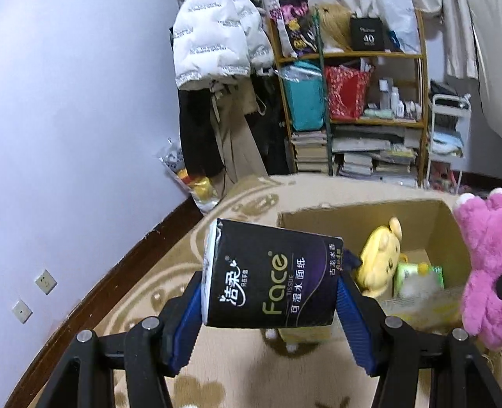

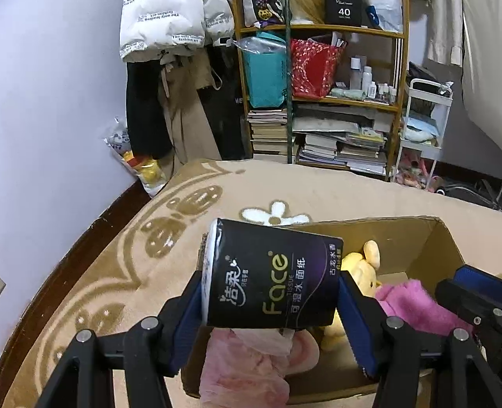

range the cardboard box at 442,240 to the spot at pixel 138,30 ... 88.1 centimetres
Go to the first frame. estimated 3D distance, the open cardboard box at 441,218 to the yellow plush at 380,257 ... 11.7 centimetres
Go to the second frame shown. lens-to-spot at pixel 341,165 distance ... 106.5 centimetres
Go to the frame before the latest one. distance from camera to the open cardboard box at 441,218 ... 26.6 centimetres
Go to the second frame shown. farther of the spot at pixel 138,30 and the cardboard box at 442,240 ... The spot at pixel 138,30
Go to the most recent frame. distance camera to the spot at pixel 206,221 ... 39.9 centimetres
